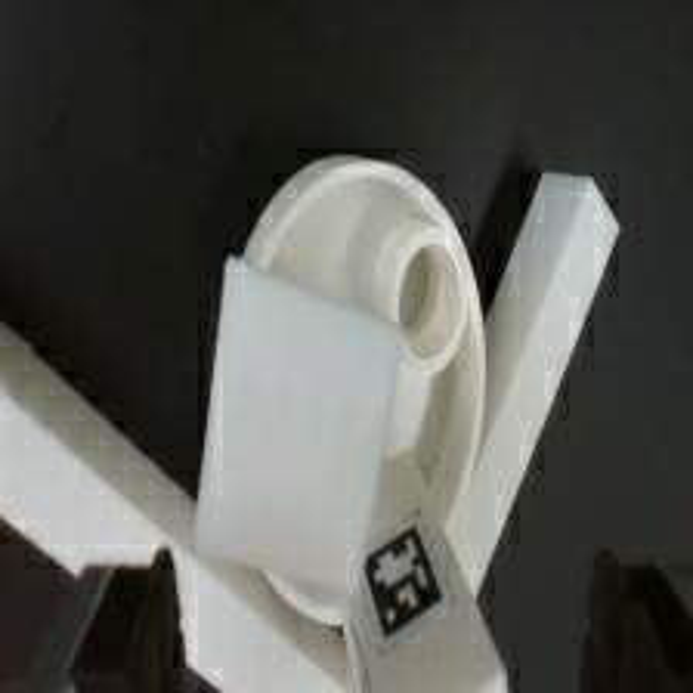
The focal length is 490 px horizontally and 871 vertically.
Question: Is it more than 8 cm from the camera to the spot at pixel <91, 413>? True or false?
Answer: True

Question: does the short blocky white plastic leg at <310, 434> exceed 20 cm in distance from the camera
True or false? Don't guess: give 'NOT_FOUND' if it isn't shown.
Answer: False

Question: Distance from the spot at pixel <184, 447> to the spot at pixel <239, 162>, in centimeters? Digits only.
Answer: 6.7

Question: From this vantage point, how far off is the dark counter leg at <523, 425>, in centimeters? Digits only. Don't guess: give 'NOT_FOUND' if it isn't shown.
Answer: NOT_FOUND

